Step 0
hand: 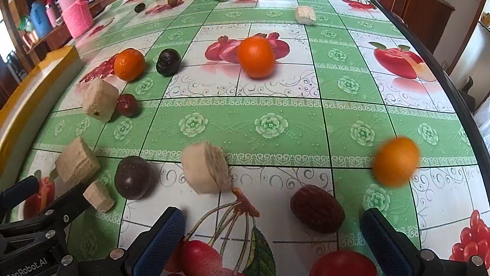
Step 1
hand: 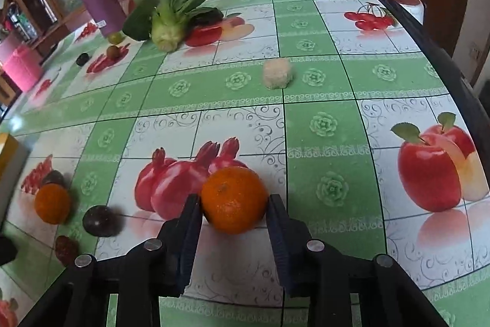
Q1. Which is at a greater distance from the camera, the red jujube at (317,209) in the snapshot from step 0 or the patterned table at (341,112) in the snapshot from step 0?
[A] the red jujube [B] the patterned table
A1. B

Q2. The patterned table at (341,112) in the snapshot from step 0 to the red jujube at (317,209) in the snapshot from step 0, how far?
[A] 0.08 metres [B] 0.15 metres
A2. A

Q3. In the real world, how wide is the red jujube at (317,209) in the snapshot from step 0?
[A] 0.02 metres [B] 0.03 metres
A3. A

